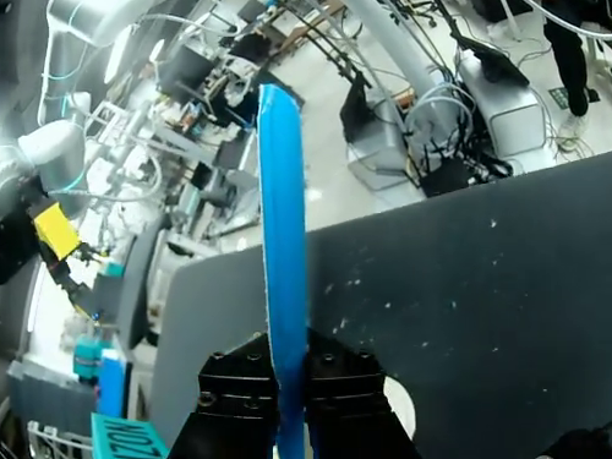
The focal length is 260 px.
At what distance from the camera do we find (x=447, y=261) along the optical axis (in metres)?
0.169

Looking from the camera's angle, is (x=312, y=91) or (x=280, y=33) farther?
(x=280, y=33)

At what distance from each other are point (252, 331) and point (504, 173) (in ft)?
2.947

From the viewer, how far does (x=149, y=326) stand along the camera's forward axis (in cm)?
101.4

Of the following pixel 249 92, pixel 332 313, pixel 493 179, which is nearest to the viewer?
pixel 332 313

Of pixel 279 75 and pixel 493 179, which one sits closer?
pixel 493 179

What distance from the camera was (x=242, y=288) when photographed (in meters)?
0.346

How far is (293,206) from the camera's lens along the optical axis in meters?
0.072

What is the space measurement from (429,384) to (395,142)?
0.859 m

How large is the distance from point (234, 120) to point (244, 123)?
90 millimetres

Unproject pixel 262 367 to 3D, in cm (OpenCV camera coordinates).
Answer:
(-1.4, 4.5, 7.6)

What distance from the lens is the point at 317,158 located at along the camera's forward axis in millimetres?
1679

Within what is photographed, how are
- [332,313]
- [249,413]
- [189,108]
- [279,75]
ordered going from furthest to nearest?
[279,75] → [189,108] → [332,313] → [249,413]

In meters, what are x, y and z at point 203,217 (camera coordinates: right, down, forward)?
(-1.198, -0.150, 2.881)

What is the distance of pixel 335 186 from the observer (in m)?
1.432

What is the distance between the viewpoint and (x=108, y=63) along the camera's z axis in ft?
8.001

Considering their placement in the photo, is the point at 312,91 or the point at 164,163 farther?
the point at 164,163

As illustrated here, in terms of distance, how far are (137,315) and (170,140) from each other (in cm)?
143.0

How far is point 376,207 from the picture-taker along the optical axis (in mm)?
1073

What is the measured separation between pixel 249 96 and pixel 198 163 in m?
0.798

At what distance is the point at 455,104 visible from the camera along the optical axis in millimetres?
709

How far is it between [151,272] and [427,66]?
1.491 metres

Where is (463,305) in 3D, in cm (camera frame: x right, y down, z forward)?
(10.8, 5.0, 14.8)
